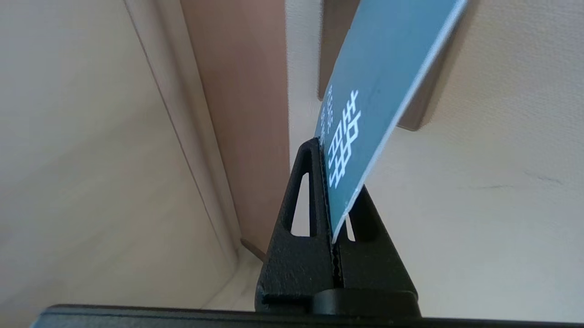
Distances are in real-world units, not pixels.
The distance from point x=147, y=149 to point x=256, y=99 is 211 millimetres.
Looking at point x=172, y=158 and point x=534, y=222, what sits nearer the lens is point x=534, y=222.
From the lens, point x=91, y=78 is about 387 millimetres away.
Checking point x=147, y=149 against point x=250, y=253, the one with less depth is point x=147, y=149.
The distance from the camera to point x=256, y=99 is 536 millimetres.
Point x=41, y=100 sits 352 millimetres from the camera.
